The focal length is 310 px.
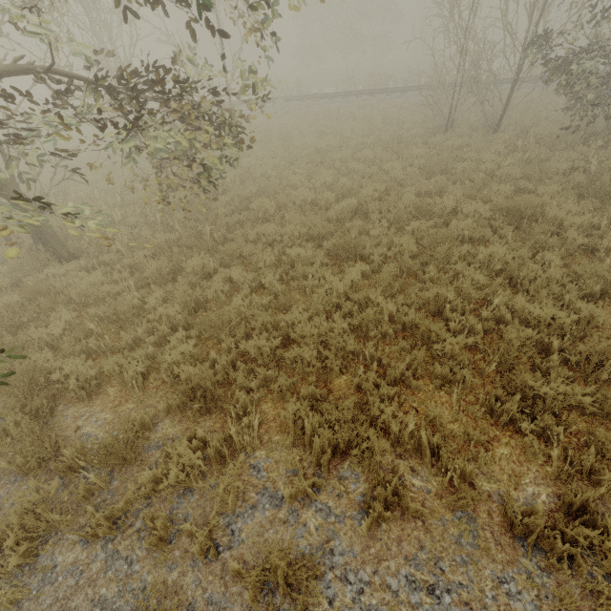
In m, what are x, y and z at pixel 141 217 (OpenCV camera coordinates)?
(-4.91, -2.65, 9.16)

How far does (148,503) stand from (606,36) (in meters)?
16.8

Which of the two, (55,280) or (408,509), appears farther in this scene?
(55,280)

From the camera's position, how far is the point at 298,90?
25.3 meters

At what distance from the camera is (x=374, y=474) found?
332 cm

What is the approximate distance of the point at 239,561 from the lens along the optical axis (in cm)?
290

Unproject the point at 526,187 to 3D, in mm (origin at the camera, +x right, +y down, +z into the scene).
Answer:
(6296, -3359, 8703)

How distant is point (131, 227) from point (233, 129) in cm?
471

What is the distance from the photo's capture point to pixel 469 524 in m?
3.00

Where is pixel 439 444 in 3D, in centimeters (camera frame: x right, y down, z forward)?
(154, 160, 352)

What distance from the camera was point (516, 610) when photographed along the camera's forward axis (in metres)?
2.51

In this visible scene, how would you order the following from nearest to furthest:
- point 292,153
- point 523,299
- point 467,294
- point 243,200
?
point 523,299 → point 467,294 → point 243,200 → point 292,153

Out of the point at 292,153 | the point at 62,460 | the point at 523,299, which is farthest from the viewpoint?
the point at 292,153

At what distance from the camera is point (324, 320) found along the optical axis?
5.25 meters

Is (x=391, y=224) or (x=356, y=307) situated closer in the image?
(x=356, y=307)

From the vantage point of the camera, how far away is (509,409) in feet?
12.2

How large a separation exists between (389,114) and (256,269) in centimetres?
1501

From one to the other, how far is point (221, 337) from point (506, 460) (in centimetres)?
428

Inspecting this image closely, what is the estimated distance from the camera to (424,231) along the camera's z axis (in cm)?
705

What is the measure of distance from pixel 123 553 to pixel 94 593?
0.32 metres

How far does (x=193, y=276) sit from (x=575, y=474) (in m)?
6.69

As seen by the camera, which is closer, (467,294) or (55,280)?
(467,294)

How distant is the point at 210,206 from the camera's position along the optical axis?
938 cm
